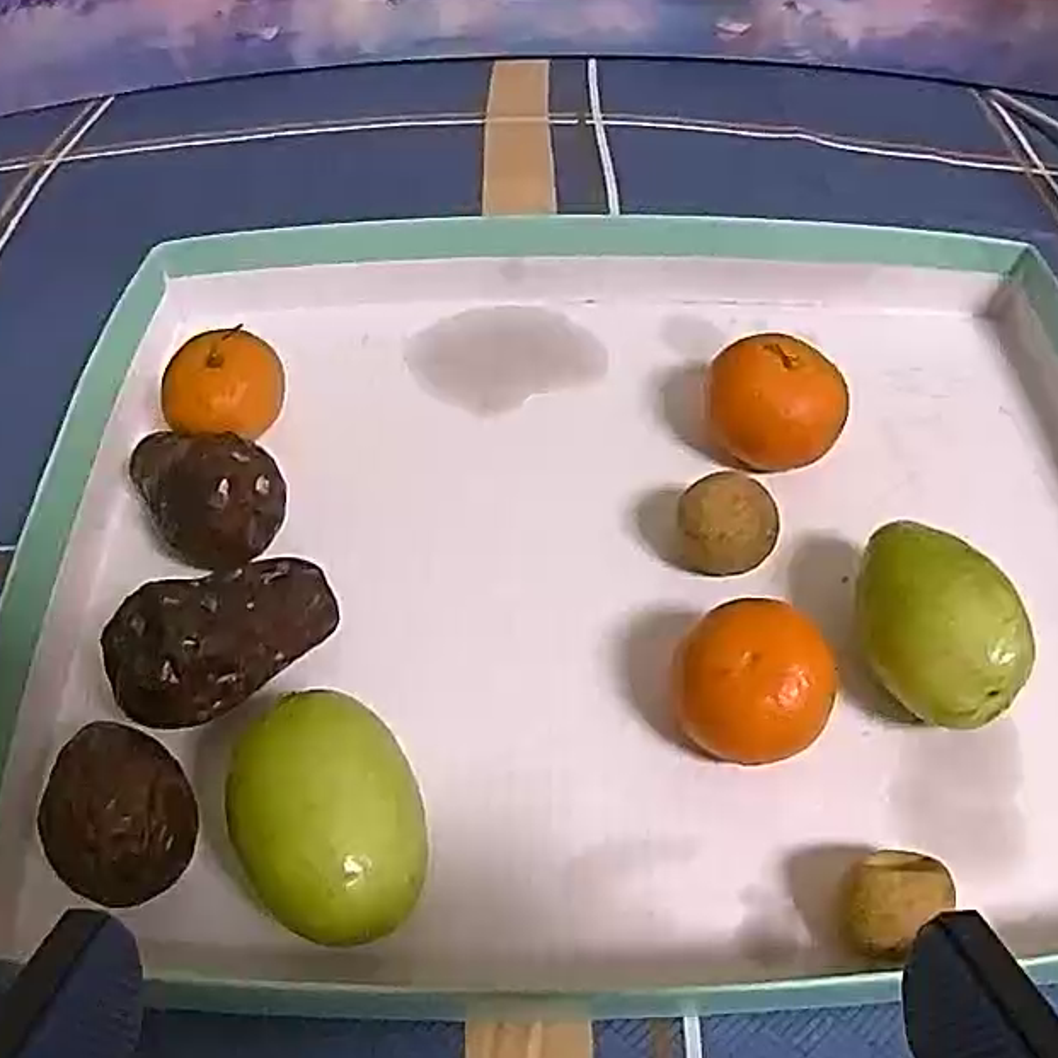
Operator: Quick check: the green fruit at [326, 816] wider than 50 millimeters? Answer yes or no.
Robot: No
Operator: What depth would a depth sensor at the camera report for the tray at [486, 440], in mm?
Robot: 286
